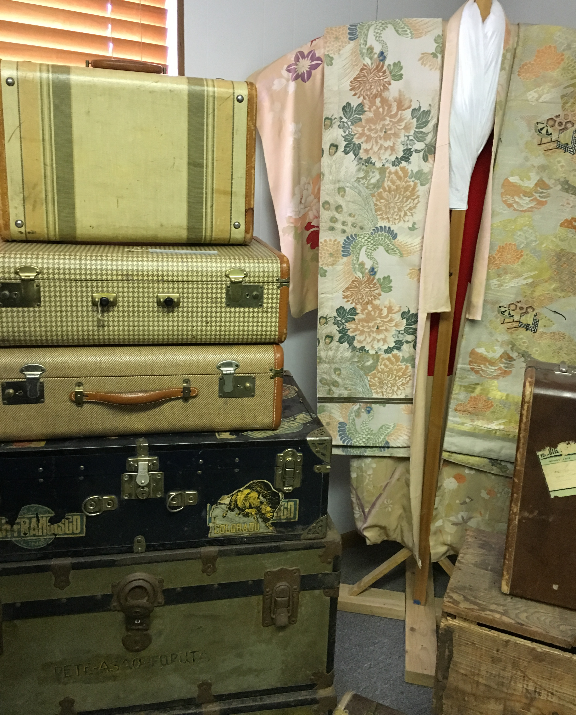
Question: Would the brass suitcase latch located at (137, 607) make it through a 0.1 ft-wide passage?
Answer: no

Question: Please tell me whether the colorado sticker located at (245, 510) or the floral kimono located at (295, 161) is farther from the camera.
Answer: the floral kimono

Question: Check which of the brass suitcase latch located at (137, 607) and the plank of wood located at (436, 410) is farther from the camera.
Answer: the plank of wood

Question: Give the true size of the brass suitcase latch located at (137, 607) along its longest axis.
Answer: 0.5 ft

